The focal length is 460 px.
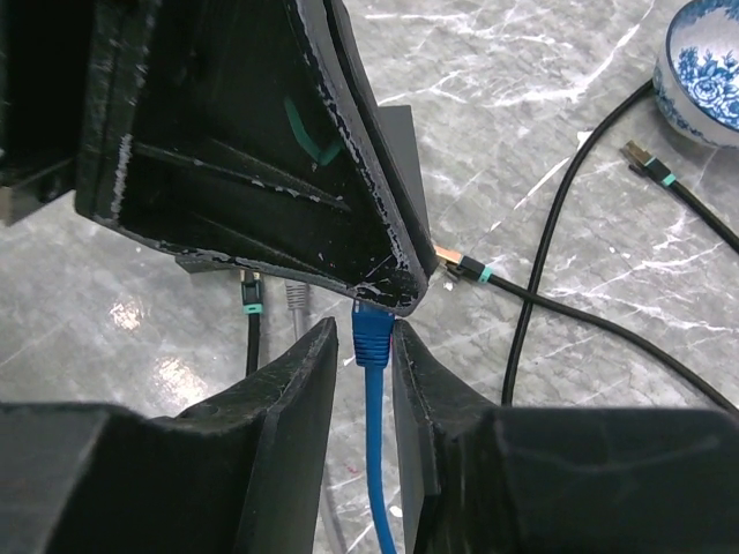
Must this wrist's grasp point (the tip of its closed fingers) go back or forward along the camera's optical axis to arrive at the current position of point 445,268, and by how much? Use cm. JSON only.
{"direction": "forward", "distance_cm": 15.8}

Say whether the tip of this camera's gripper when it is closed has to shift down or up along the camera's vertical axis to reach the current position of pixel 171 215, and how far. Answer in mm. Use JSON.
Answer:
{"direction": "up", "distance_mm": 33}

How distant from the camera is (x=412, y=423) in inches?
2.95

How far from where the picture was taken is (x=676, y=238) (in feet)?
1.062

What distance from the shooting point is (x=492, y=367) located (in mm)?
292

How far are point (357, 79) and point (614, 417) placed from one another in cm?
9.7

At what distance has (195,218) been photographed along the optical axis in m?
0.116

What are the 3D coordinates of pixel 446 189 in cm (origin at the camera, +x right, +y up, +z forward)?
(4.8, 6.1, 32.5)

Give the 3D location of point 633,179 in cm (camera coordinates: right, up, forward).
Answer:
(18.9, 7.1, 33.5)

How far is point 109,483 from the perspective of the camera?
3.5cm

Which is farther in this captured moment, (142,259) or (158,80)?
(142,259)

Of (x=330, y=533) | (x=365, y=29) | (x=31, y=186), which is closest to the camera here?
(x=31, y=186)

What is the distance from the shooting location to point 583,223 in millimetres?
323

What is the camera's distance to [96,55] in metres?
0.083

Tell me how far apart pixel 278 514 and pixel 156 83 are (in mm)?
83

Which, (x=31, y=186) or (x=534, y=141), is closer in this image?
(x=31, y=186)

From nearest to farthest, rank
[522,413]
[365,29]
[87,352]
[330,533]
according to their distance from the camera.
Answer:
1. [522,413]
2. [330,533]
3. [87,352]
4. [365,29]

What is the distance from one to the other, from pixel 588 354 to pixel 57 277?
0.351m

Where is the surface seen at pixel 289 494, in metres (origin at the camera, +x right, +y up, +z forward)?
(-0.016, -0.040, 0.083)

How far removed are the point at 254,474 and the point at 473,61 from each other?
365 millimetres

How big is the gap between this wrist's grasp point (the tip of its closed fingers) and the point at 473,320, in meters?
0.166

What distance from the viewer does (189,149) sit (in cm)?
10.2

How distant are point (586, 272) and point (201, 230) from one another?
273mm

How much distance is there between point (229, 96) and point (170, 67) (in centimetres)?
1.3

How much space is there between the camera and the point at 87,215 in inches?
4.02

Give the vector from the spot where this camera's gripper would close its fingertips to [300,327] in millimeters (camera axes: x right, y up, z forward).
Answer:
(-43, -14, 135)

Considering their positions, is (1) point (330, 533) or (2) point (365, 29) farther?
(2) point (365, 29)
